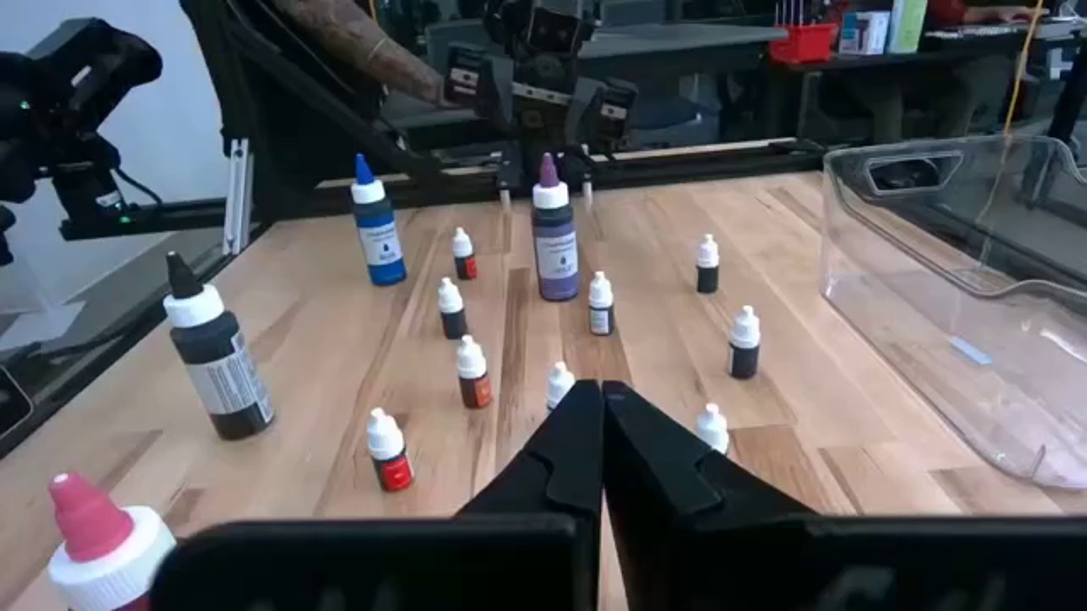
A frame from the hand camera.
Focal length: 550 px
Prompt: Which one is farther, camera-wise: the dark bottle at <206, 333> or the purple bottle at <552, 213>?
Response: the purple bottle

